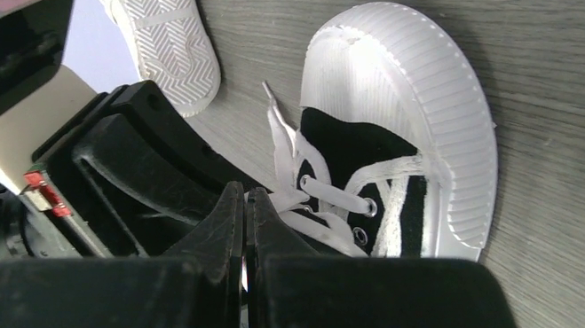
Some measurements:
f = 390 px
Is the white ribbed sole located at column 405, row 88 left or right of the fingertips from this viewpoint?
right
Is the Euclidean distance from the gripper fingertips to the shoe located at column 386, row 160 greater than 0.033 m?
yes
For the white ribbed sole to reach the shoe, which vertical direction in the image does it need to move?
down
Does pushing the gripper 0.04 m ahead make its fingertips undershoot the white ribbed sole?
no
